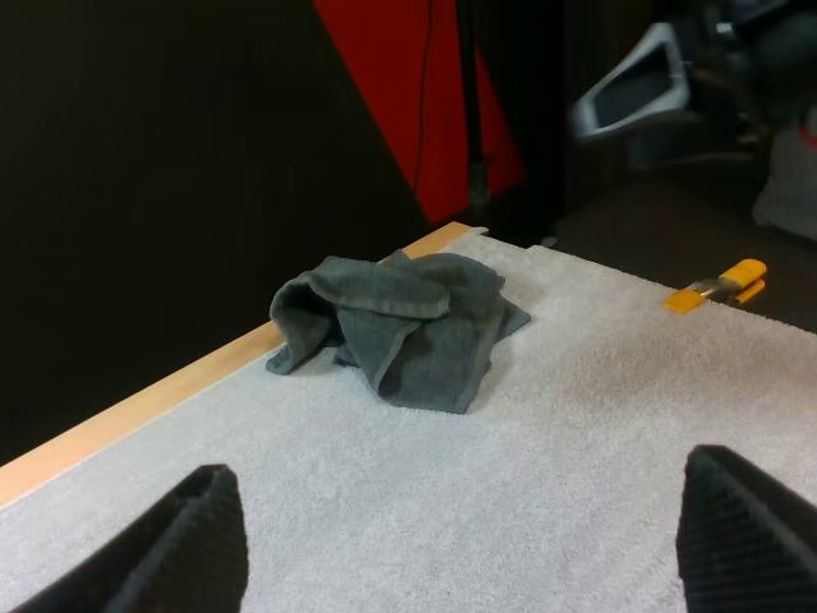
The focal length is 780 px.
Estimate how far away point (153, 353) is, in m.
1.30
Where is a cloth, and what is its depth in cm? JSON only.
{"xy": [421, 322], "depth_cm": 74.5}
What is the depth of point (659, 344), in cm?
71.6
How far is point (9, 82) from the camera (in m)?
1.01
